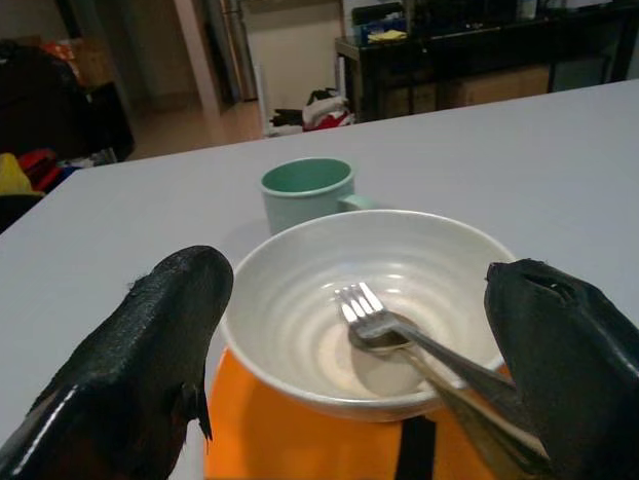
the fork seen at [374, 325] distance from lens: 9.6 inches
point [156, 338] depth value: 2.5 inches
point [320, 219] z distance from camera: 11.2 inches
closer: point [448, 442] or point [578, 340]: Point [578, 340]
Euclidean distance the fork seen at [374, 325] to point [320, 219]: 3.2 inches
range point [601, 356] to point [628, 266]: 12.5 inches
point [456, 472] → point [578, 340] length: 6.3 inches
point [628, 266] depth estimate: 12.5 inches
